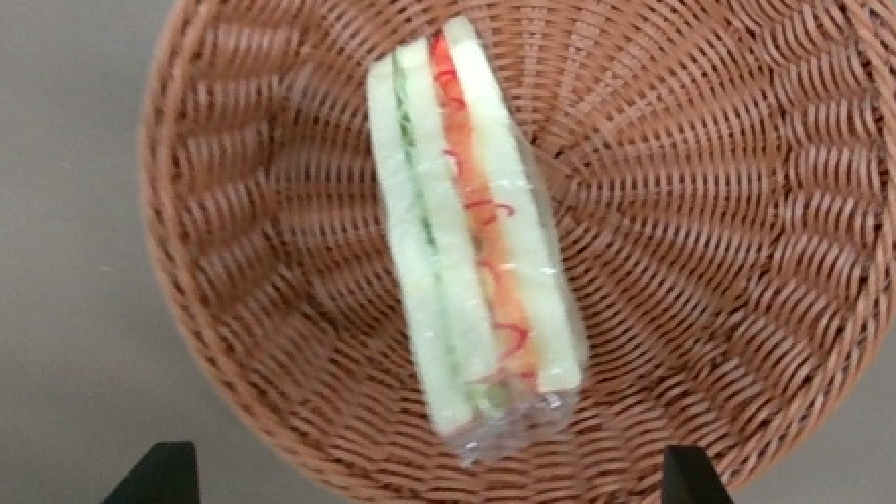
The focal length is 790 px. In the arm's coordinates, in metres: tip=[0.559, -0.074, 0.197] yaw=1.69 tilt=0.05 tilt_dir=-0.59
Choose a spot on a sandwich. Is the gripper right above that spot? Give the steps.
Sandwich: at (474, 238)
Going straight down, the gripper lands at: (463, 319)
Gap right in the image ~ 0.002 m
Gap up in the image ~ 0.021 m
Image right, in the arm's axes = (cos(yaw), sin(yaw)) = (cos(1.69), sin(1.69)) = (-0.119, 0.993)
Image up, in the arm's axes = (-sin(yaw), cos(yaw)) = (-0.993, -0.119)
Move = gap right * image right + gap up * image up = 0.002 * (-0.119, 0.993) + 0.021 * (-0.993, -0.119) = (-0.021, -0.001) m
Goal = tip + move = (0.559, -0.074) + (-0.021, -0.001) = (0.538, -0.075) m
Distance to move = sqrt((-0.021)**2 + (-0.001)**2) = 0.021 m
Lined up (within 0.02 m)? 0.021 >= 0.02, so no
